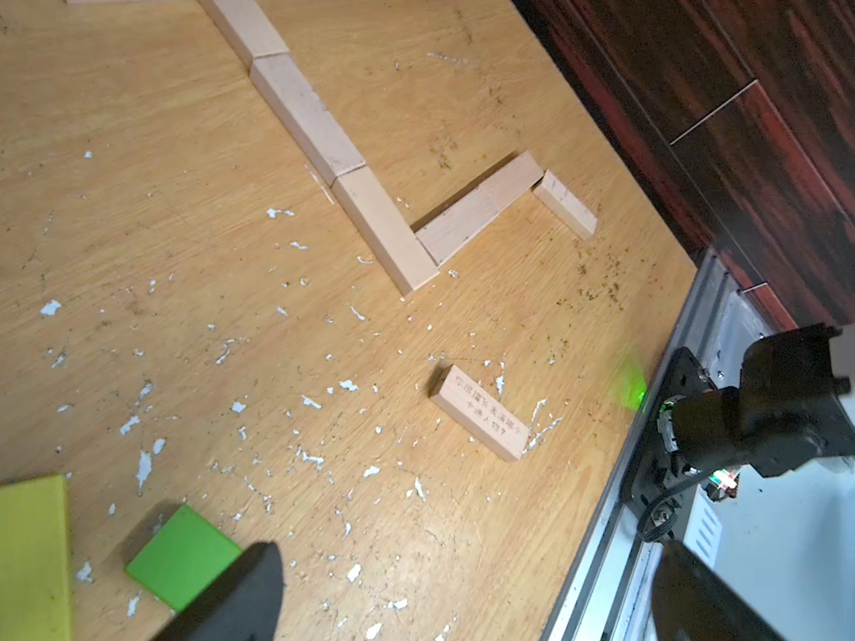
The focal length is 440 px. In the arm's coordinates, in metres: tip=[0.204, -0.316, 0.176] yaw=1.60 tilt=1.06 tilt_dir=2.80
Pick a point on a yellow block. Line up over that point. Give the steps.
Yellow block: pixel (16, 640)
Spot straight below the gripper: (277, 561)
Error right in the image ~ -0.089 m
Error up in the image ~ -0.023 m
Image right, in the arm's axes = (cos(yaw), sin(yaw)) = (cos(1.60), sin(1.60)) = (-0.029, 1.000)
Image up, in the arm's axes = (-sin(yaw), cos(yaw)) = (-1.000, -0.029)
Move = error right * image right + error up * image up = -0.089 * (-0.029, 1.000) + (-0.023) * (-1.000, -0.029) = (0.026, -0.088) m
New position = tip + move = (0.204, -0.316) + (0.026, -0.088) = (0.230, -0.404) m
Distance to move = sqrt(0.026**2 + (-0.088)**2) = 0.092 m
Lined up before the move (within 0.02 m)? 0.092 >= 0.02, so no
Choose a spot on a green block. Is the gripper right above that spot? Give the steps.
Green block: pixel (190, 553)
Spot straight below the gripper: (277, 561)
Error right in the image ~ -0.040 m
Error up in the image ~ 0.002 m
Image right, in the arm's axes = (cos(yaw), sin(yaw)) = (cos(1.60), sin(1.60)) = (-0.029, 1.000)
Image up, in the arm's axes = (-sin(yaw), cos(yaw)) = (-1.000, -0.029)
Move = error right * image right + error up * image up = -0.040 * (-0.029, 1.000) + 0.002 * (-1.000, -0.029) = (-0.001, -0.040) m
New position = tip + move = (0.204, -0.316) + (-0.001, -0.040) = (0.203, -0.356) m
Distance to move = sqrt((-0.001)**2 + (-0.040)**2) = 0.040 m
Lined up (within 0.02 m)? 0.040 >= 0.02, so no
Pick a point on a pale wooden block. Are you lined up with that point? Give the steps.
Pale wooden block: pixel (362, 196)
Spot straight below the gripper: (277, 561)
Error right in the image ~ 0.014 m
Error up in the image ~ 0.211 m
Image right, in the arm's axes = (cos(yaw), sin(yaw)) = (cos(1.60), sin(1.60)) = (-0.029, 1.000)
Image up, in the arm's axes = (-sin(yaw), cos(yaw)) = (-1.000, -0.029)
Move = error right * image right + error up * image up = 0.014 * (-0.029, 1.000) + 0.211 * (-1.000, -0.029) = (-0.211, 0.008) m
New position = tip + move = (0.204, -0.316) + (-0.211, 0.008) = (-0.007, -0.308) m
Distance to move = sqrt((-0.211)**2 + 0.008**2) = 0.211 m
Lined up (within 0.02 m)? 0.211 >= 0.02, so no
